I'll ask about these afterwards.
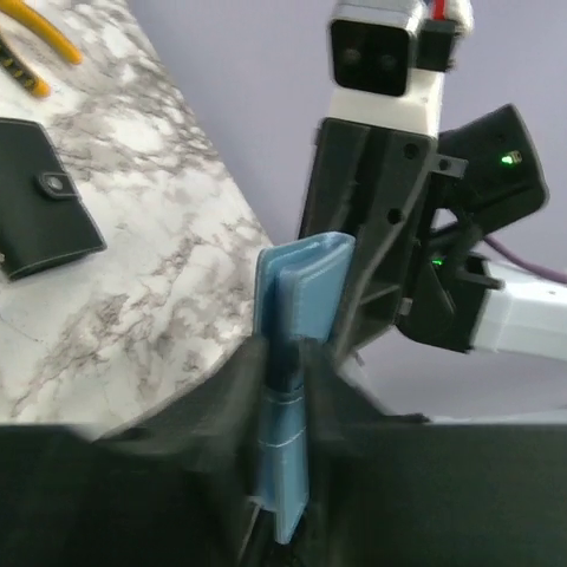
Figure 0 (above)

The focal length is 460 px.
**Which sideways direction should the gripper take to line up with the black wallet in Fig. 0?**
Left.

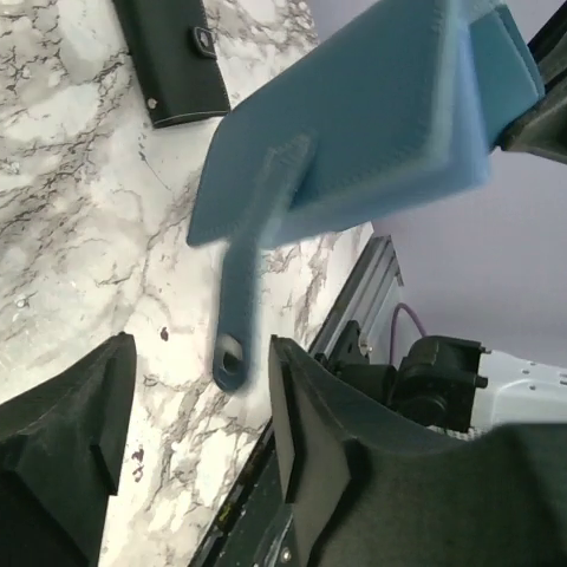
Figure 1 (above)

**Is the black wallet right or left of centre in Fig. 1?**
Left.

